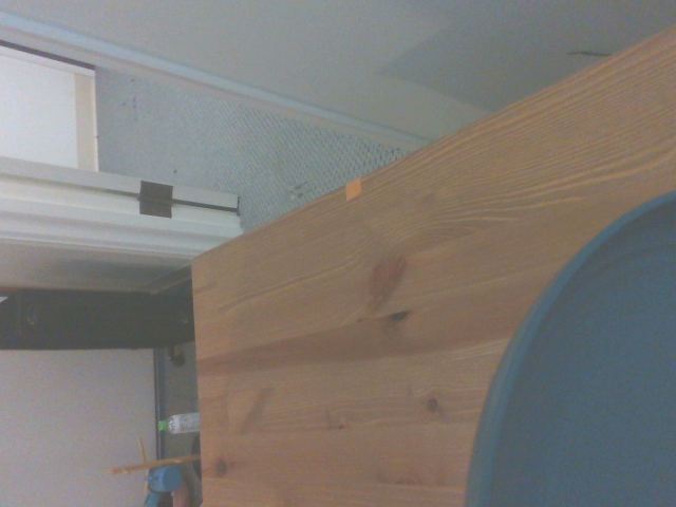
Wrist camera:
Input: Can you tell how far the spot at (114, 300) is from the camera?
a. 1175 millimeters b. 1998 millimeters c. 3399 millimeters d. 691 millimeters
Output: b
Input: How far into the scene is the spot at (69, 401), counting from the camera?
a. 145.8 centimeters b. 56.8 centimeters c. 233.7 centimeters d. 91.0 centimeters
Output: c
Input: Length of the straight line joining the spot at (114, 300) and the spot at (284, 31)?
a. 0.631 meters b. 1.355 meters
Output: b
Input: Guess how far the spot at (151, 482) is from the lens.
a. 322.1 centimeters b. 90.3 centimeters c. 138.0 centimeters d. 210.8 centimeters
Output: d
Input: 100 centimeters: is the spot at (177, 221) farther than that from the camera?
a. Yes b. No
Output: a
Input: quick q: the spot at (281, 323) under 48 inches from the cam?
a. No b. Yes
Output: b
